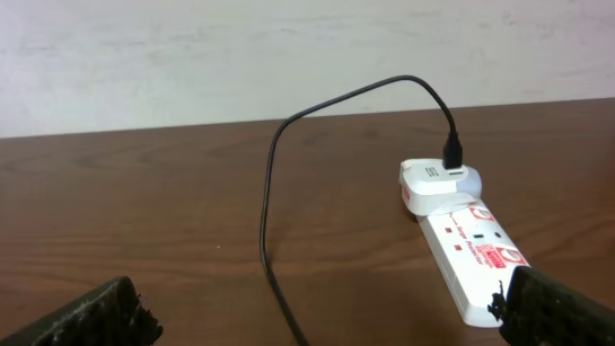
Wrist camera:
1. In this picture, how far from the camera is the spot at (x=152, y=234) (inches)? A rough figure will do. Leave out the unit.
15
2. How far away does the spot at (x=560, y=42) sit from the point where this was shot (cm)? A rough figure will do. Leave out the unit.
56
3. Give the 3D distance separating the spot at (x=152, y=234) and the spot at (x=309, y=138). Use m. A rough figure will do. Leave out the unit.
0.26
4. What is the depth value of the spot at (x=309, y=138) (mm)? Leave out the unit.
541
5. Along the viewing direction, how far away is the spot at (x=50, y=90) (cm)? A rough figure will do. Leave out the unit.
59
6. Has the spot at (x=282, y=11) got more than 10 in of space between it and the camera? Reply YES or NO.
YES
